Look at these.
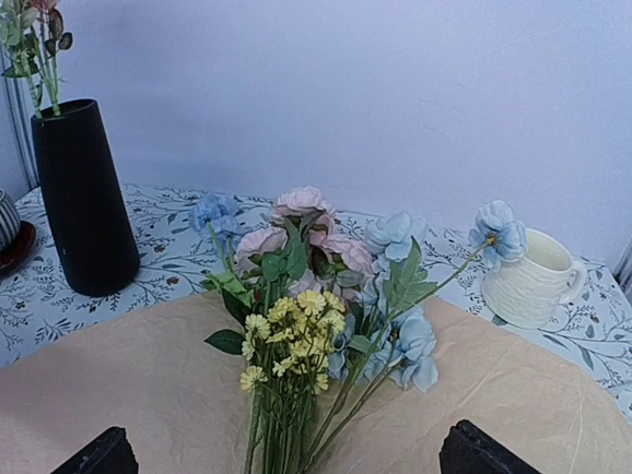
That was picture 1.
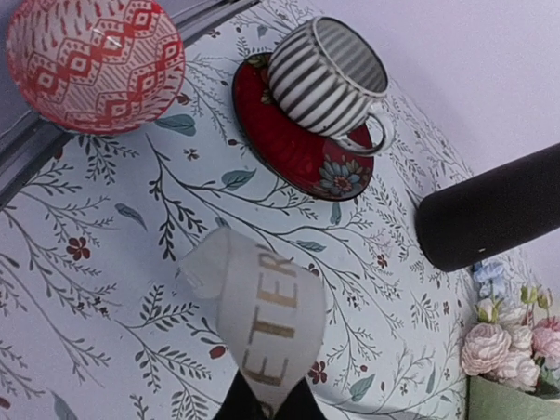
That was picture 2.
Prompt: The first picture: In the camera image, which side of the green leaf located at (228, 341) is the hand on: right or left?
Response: right

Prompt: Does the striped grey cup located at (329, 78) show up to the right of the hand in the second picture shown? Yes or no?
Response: yes

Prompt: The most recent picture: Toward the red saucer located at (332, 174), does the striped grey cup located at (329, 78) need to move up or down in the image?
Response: down

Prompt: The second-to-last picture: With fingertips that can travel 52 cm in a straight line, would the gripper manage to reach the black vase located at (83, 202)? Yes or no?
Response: yes

